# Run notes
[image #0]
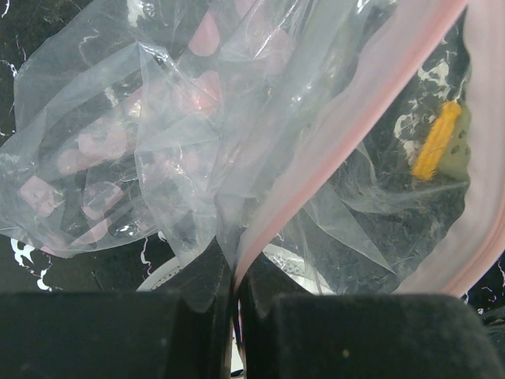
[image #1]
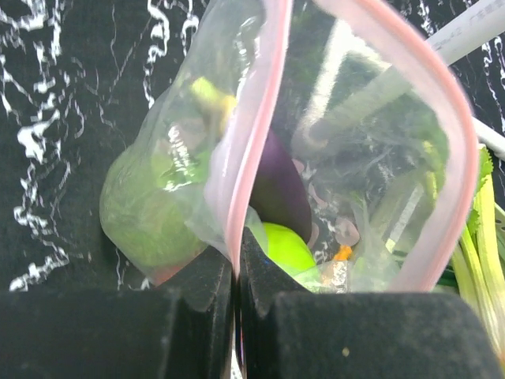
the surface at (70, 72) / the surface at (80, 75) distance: 0.010 metres
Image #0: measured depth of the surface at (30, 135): 0.235 metres
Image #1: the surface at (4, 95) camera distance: 0.338 metres
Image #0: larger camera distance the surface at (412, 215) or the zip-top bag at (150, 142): the surface at (412, 215)
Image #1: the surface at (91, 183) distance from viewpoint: 0.349 metres
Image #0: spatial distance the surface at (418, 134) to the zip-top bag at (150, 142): 0.223 metres
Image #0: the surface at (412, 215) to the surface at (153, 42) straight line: 0.256 metres
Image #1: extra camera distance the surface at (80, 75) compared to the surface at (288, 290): 0.291 metres
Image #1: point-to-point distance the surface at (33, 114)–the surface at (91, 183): 0.093 metres
